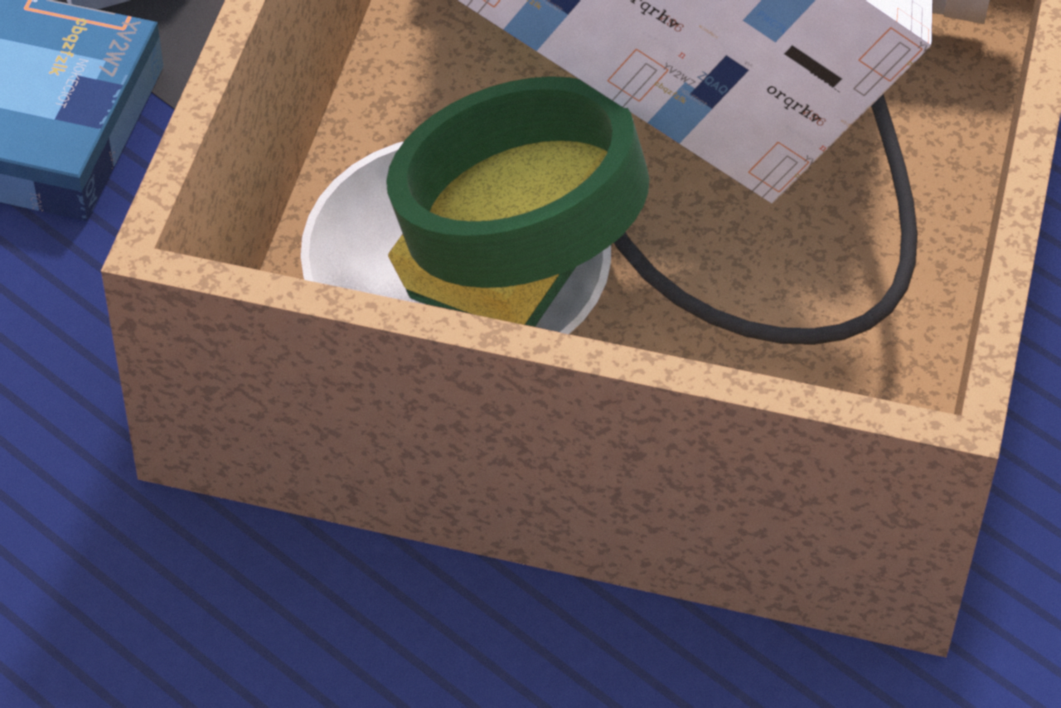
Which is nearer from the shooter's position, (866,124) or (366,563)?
(366,563)

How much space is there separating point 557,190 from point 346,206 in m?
0.094

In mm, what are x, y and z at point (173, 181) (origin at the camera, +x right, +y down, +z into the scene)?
(-122, -59, 915)

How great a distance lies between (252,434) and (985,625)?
0.268 meters

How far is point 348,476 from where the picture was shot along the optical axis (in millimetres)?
949

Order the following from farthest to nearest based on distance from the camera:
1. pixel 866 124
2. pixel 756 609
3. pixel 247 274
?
pixel 866 124 > pixel 756 609 > pixel 247 274

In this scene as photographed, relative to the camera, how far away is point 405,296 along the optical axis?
3.384 ft

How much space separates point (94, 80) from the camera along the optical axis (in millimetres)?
1071

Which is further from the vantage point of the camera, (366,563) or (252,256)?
(252,256)

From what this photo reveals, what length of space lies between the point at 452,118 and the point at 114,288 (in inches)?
6.08

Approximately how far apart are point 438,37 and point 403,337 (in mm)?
276

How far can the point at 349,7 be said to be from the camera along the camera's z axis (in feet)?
3.608

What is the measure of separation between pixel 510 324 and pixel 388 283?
0.538 feet

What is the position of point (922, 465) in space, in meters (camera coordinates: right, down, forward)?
(0.126, 0.036, 0.861)

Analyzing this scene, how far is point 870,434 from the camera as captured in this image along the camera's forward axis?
855 mm

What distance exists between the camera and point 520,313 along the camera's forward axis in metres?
0.976

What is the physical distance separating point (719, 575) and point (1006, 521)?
0.382 feet

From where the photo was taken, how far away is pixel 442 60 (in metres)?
1.114

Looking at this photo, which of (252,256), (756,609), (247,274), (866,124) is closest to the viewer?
(247,274)

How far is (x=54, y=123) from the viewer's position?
41.60 inches

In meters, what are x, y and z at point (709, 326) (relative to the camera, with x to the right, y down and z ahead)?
(0.069, -0.011, 1.030)

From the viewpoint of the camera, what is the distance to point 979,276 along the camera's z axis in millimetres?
1047
